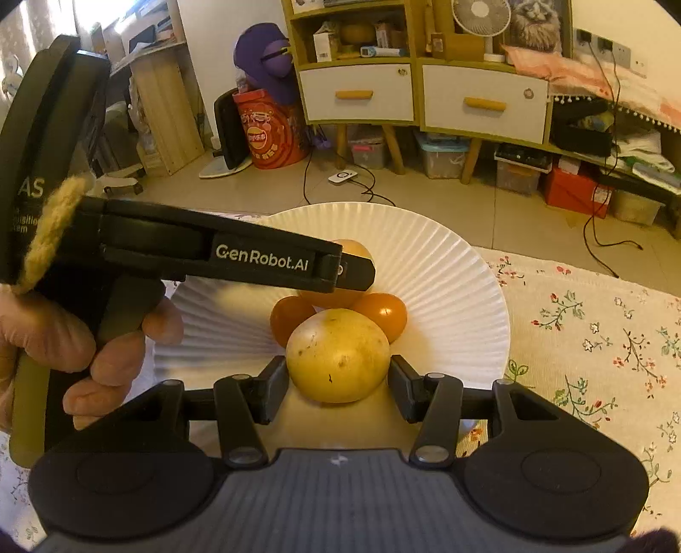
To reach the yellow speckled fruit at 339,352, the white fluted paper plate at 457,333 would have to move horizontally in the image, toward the left.
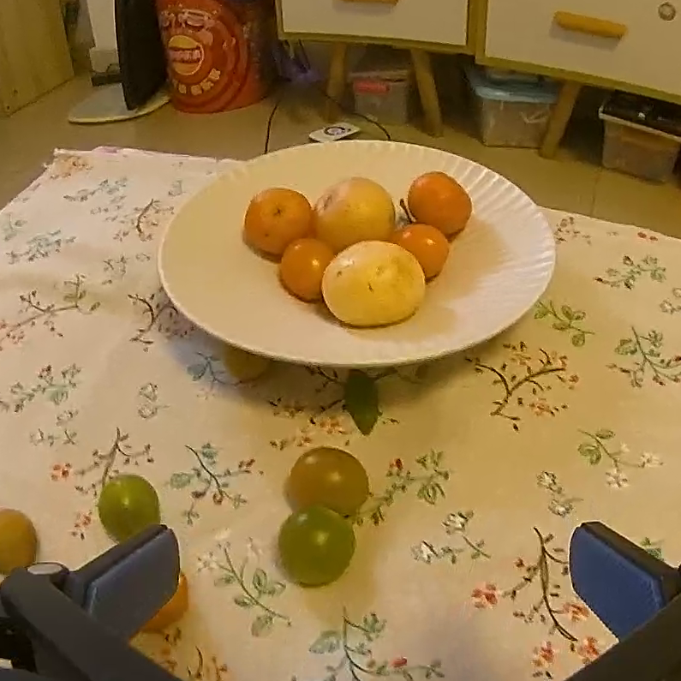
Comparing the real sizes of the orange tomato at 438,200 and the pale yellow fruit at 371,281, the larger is the pale yellow fruit.
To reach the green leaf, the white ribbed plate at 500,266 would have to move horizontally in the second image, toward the left.
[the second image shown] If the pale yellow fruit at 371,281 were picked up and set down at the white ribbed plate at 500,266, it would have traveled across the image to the right.
